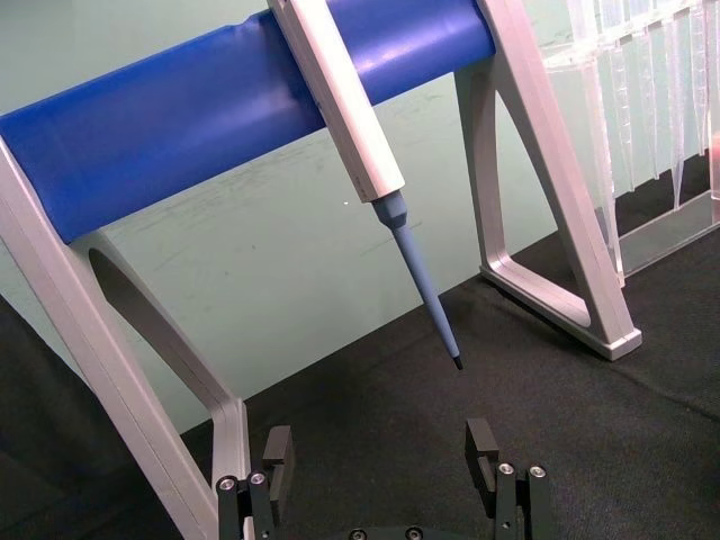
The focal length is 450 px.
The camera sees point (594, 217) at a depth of 0.28 m.
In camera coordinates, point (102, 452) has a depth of 0.61 m.
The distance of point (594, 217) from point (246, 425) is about 0.31 m.
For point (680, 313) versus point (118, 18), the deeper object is point (118, 18).
